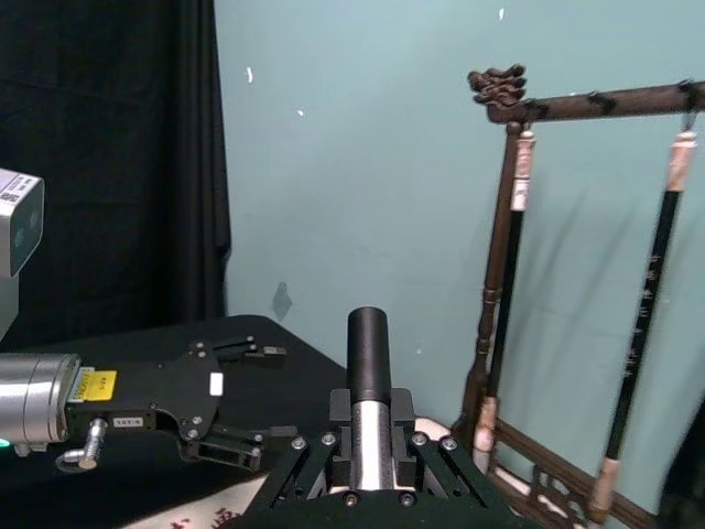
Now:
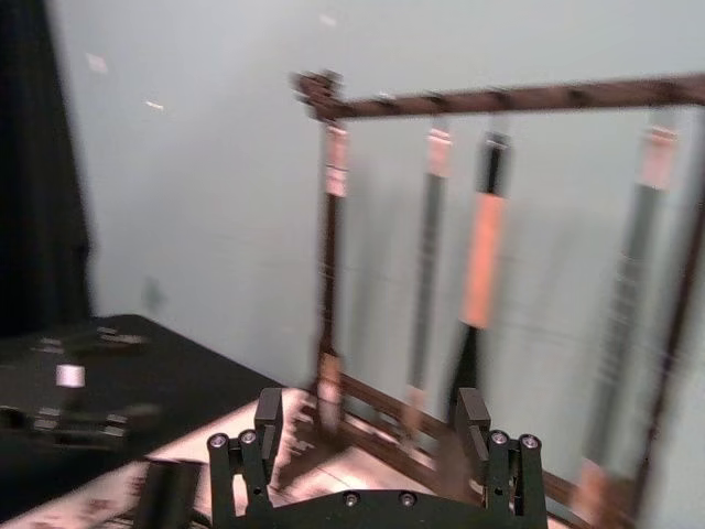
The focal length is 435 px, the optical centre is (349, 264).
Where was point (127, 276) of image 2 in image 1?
[258, 278]
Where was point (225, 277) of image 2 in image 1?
[356, 289]
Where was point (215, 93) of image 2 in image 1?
[362, 99]
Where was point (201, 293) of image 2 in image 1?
[329, 303]
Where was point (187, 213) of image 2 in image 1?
[323, 221]
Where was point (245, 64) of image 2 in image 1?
[397, 68]
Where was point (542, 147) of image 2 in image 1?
out of view
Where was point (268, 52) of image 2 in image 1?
[425, 53]
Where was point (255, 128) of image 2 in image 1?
[403, 135]
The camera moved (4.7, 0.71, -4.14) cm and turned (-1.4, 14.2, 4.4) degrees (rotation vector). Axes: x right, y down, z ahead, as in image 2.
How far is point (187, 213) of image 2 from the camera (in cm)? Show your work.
In image 1: (323, 221)
Lens distortion: small
With the camera's turn undone = (323, 221) rotated by (1.4, -14.2, -4.4) degrees = (207, 214)
Disparity in x = 207 - 187 = 20 px
Pixels from centre = 207 - 349 = -142 px
Depth = (focal length * move right - pixels from centre * move ahead) / disparity = (435 * 4.7 - (-142) * (-4.14)) / 20 = (2044.5 - 587.88) / 20 = 1456.62 / 20 = 72.8 cm
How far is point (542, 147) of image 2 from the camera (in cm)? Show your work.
In image 1: out of view, so can't triangulate
Depth by eye: about 36.3 cm
